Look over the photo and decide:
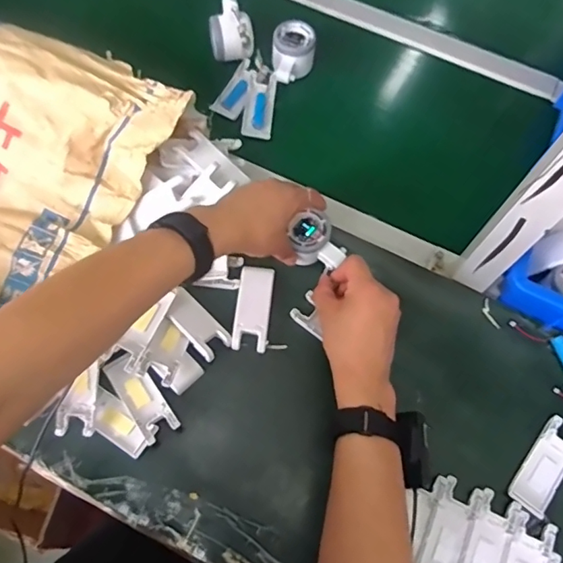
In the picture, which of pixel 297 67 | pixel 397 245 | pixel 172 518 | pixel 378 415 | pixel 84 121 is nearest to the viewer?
pixel 378 415

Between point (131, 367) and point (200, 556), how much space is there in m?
0.205

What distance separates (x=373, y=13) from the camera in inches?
34.03

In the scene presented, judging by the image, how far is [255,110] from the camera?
2.345ft

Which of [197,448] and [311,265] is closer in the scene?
[197,448]

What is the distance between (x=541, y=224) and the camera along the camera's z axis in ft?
1.590

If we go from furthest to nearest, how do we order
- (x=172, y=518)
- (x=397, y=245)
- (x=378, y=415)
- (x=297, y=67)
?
(x=297, y=67)
(x=397, y=245)
(x=172, y=518)
(x=378, y=415)

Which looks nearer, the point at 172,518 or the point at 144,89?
the point at 172,518

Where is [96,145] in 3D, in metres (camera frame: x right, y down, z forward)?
(-0.212, -0.155, 0.586)

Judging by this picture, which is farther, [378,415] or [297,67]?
[297,67]

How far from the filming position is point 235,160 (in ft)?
2.178

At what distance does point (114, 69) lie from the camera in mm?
590

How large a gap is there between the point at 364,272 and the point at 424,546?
28.2cm

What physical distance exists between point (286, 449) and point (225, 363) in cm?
11.7

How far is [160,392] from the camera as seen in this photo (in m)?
0.542

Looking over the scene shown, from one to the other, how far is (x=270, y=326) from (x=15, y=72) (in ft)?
1.271

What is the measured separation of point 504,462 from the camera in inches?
21.76

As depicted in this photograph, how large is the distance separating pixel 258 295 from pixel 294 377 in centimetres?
10.5

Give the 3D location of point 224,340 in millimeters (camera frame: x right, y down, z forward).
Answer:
(-65, 68, 582)

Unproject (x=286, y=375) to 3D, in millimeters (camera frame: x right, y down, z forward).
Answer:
(5, 107, 579)

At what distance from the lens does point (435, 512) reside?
521mm

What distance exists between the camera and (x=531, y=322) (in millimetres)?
612

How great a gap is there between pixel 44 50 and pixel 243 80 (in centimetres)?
27.8
